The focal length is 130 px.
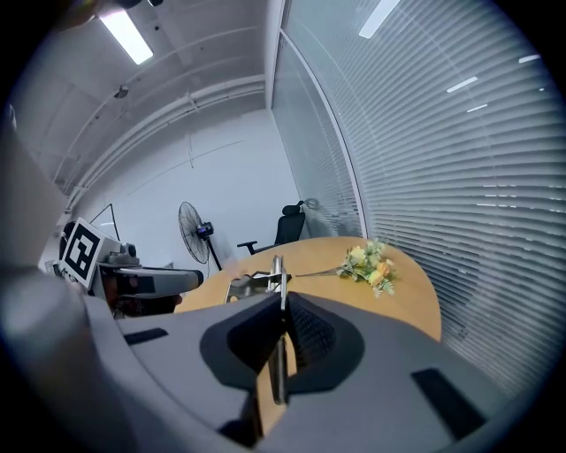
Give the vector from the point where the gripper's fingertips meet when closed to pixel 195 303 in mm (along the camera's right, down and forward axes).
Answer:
(-381, 278, 360)

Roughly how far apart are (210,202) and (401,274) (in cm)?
209.9

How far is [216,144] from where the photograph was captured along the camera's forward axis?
5.575 ft

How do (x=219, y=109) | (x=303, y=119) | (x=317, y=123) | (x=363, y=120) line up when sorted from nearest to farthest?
(x=363, y=120), (x=317, y=123), (x=303, y=119), (x=219, y=109)

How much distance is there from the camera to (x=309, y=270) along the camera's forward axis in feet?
1.71

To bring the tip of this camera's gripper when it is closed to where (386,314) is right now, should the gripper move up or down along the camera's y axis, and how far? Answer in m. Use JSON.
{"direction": "down", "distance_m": 0.136}

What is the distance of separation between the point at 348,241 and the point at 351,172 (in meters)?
0.36

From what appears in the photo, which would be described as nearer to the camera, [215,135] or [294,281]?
[294,281]

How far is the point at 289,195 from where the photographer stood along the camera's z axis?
1754mm

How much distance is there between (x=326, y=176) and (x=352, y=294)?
80.6 centimetres

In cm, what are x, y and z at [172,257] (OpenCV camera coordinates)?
(-183.2, 50.0, 178.3)

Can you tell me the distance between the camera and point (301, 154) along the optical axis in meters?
1.20

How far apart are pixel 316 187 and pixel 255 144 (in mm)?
1238

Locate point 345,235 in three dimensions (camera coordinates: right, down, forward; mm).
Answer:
(432, 66, 905)

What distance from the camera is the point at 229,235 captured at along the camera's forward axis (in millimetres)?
1837

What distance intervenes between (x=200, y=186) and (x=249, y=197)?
31.23 inches

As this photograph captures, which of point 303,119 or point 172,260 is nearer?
point 303,119

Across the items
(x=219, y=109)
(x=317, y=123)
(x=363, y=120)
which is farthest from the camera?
(x=219, y=109)

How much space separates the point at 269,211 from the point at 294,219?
490mm

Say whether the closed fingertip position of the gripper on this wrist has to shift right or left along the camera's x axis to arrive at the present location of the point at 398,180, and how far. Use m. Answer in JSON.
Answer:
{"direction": "right", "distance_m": 0.422}

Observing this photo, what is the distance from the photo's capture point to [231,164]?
5.709 ft

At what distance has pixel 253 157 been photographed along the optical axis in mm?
1741

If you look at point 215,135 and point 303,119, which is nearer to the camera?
point 303,119

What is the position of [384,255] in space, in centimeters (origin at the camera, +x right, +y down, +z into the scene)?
(37.2, 10.8, 42.7)

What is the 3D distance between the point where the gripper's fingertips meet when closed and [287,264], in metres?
0.55

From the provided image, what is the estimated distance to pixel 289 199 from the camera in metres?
1.77

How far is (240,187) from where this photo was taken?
1.78 meters
